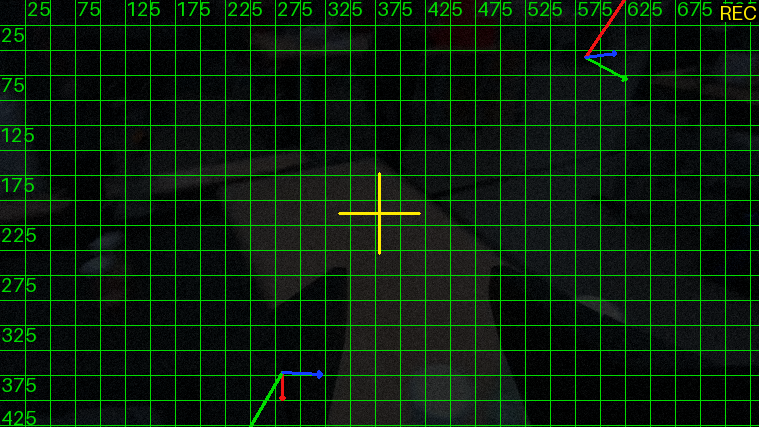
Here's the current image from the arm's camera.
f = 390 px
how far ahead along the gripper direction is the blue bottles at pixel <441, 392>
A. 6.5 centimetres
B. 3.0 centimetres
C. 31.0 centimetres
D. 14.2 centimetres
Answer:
B. 3.0 centimetres
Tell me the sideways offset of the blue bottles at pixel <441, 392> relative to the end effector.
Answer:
Right by 1.5 centimetres.
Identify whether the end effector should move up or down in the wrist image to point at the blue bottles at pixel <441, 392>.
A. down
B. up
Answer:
A. down
